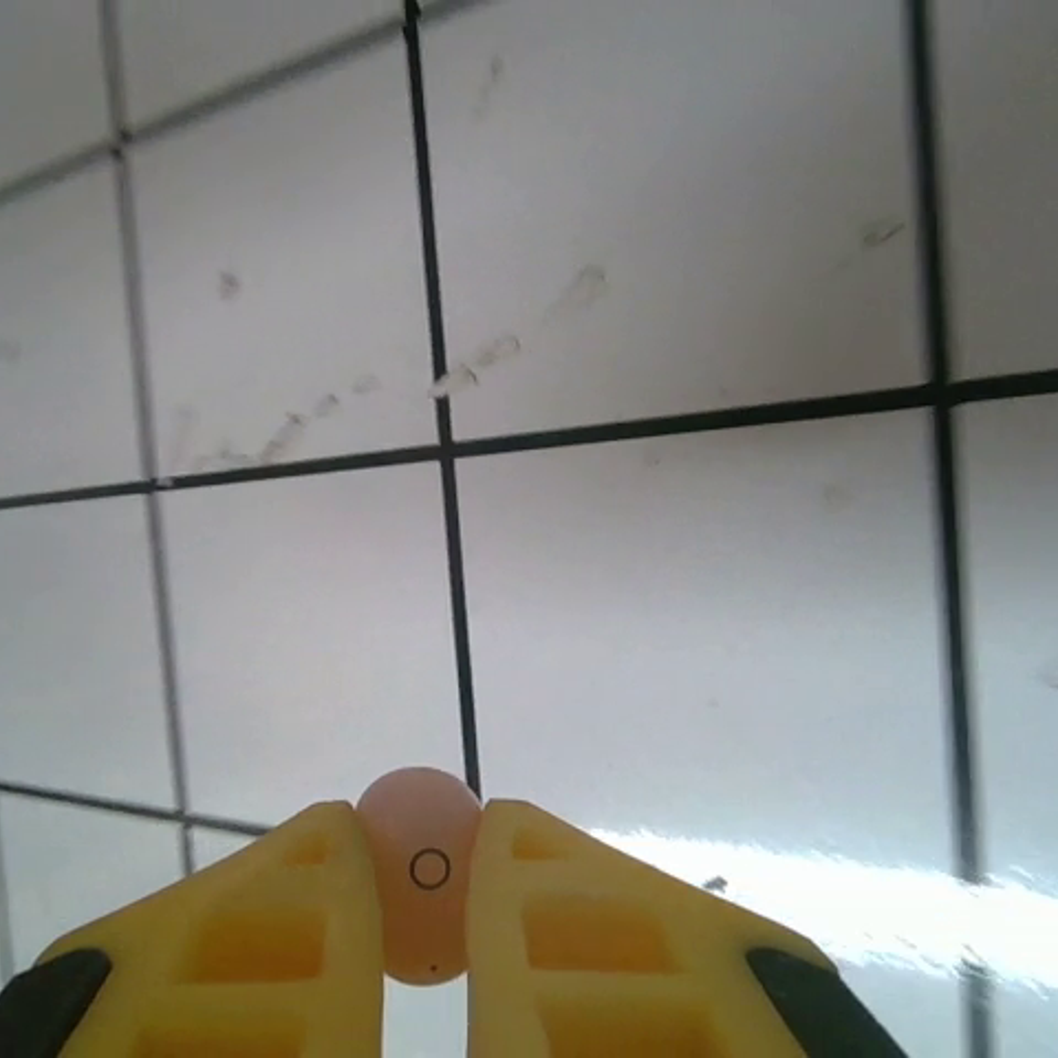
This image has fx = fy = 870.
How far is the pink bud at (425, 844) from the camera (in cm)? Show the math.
Real span ≈ 2.1 cm
Opposite edges: (411, 767), (451, 979)
Apparent span = √((451 - 411)² + (979 - 767)²) = 216 px
Depth = focal length × real span / apparent span = 870 × 2.1 / 216 = 8.5 cm
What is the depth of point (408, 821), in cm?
8.6
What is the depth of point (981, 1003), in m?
0.156
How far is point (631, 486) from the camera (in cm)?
18.2
